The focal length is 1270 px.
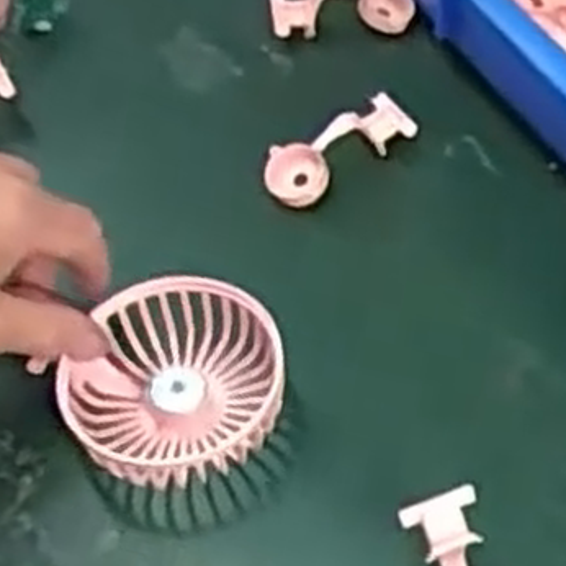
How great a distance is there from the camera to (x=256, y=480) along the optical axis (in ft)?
1.738

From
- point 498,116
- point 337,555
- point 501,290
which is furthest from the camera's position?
point 498,116

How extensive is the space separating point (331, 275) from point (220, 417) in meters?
0.089

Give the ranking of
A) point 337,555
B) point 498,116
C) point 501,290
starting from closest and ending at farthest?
point 337,555 < point 501,290 < point 498,116

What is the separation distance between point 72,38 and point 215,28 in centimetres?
7.4

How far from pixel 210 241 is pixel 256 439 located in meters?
0.109

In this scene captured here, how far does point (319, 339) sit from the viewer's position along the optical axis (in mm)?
568

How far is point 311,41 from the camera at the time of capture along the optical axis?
0.664m

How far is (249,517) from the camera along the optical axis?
525 mm

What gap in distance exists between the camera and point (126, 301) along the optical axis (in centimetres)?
55.2

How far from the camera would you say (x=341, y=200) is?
607 millimetres

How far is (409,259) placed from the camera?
1.917 ft

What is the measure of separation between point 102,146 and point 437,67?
0.174m

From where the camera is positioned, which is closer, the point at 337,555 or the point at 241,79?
the point at 337,555

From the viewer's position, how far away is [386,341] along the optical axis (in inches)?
22.16

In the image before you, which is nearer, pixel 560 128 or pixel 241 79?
pixel 560 128

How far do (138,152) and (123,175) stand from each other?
1.4 cm

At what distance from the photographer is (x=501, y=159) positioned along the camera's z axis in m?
0.617

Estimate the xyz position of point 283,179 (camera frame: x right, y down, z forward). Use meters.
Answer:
(0.001, -0.049, 0.608)

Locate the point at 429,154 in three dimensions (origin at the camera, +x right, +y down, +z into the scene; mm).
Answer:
(71, -62, 614)

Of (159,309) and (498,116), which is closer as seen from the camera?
(159,309)

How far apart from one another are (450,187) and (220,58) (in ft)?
0.457

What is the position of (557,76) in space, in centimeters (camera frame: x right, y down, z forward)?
(12.2, -9.2, 55.8)
